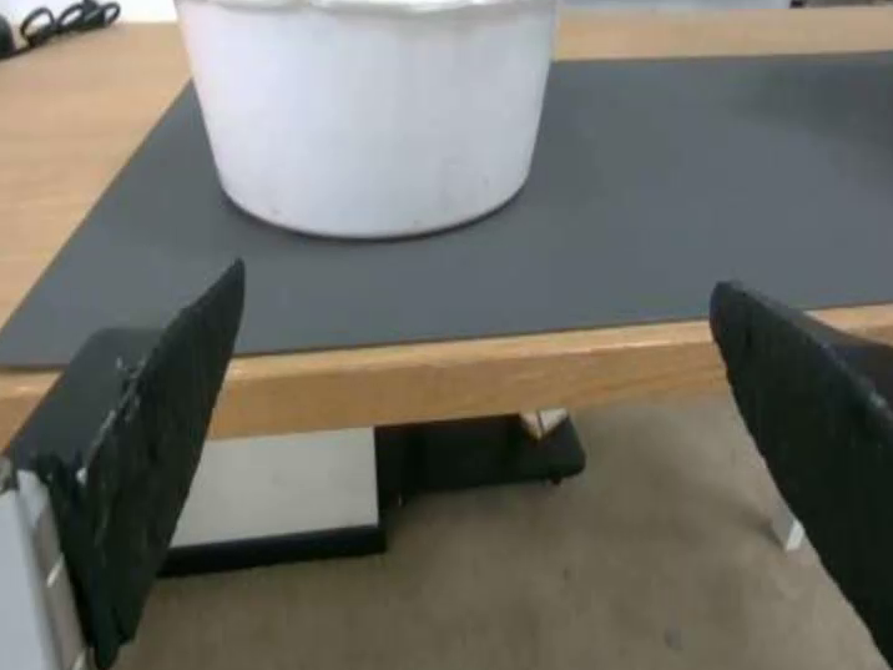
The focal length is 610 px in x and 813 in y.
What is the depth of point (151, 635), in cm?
106.6
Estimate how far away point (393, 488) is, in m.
1.239
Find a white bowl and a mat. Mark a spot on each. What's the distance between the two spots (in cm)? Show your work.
White bowl: at (373, 86), depth ≈ 28.5 cm
Mat: at (704, 172), depth ≈ 40.9 cm
Offset across the image ≈ 21.3 cm
Depth offset = 40.9 - 28.5 = 12.4 cm
Straight-line distance = √(offset across the image² + depth offset²) = √(21.3² + 12.4²) = 24.6 cm
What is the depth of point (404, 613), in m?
1.097
